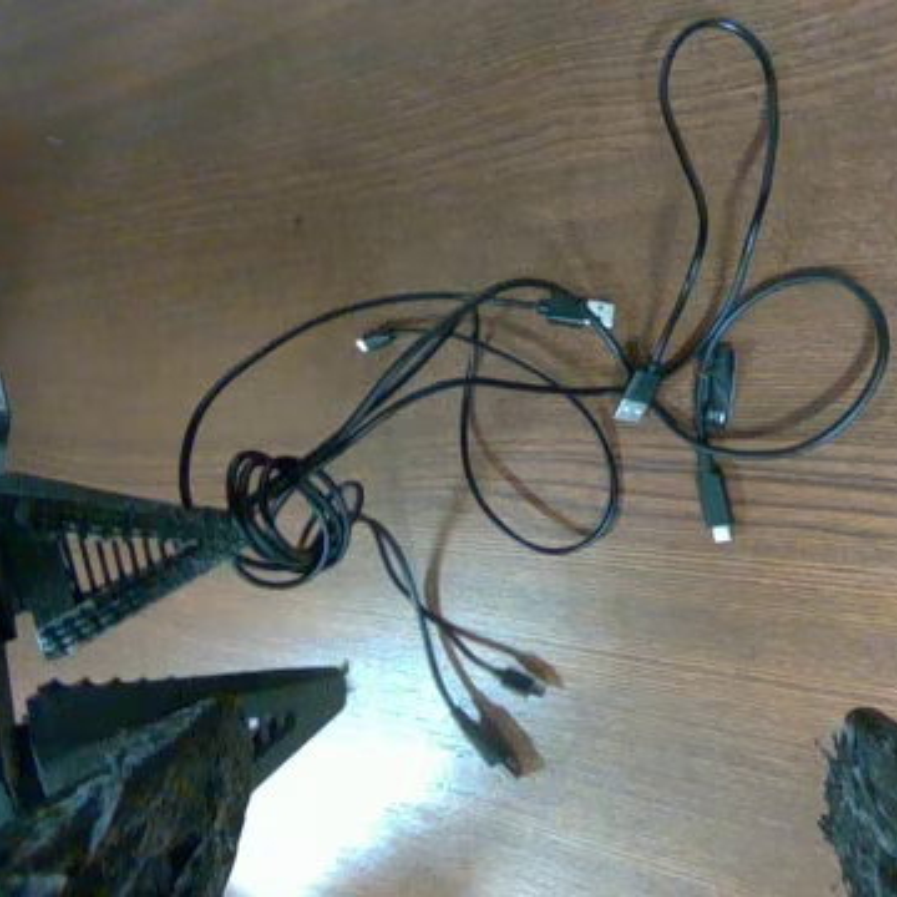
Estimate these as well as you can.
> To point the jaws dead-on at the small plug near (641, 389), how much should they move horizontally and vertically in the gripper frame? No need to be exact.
right by 4 centimeters / down by 6 centimeters
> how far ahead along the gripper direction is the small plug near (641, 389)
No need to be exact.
27 centimeters
